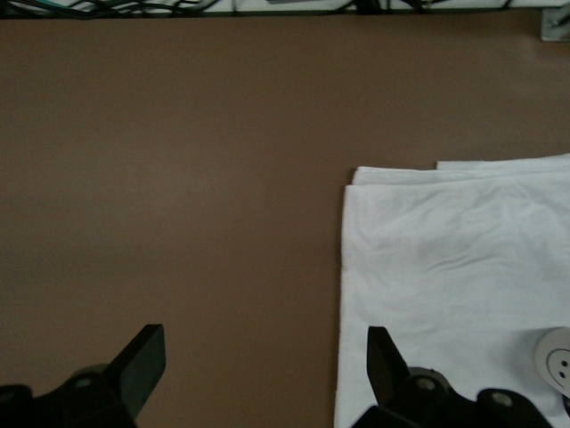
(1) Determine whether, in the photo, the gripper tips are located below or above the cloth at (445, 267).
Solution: In the photo, the gripper tips are below the cloth at (445, 267).
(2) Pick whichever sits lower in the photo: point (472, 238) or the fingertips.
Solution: In the photo, the fingertips appear lower than point (472, 238).
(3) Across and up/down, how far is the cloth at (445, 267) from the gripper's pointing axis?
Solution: Go 23.5 cm right and 3.8 cm down.
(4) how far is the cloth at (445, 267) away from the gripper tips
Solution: 40.2 cm away.
